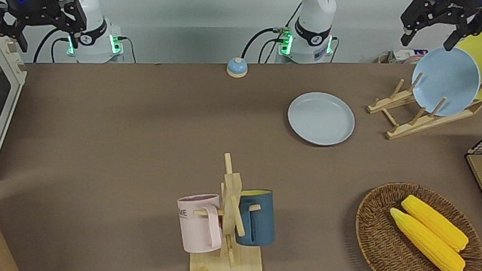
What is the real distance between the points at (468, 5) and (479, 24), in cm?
8.9
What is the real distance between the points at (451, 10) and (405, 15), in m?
0.074
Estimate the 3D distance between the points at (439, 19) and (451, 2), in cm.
4.3
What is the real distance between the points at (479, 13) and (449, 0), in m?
0.090
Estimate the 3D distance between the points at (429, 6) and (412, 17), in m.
0.032
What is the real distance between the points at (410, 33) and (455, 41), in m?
0.094
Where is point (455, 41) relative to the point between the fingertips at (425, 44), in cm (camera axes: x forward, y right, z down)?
-2.2, 4.7, -0.1
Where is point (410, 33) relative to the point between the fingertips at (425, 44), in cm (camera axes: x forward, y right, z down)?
-3.1, -4.6, -1.4
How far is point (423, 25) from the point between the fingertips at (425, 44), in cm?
6.9
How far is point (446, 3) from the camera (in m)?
0.697
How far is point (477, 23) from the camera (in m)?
0.733
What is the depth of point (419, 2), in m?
0.708
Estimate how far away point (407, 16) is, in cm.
74.4
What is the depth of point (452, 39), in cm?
77.4
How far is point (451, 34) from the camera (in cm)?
77.8
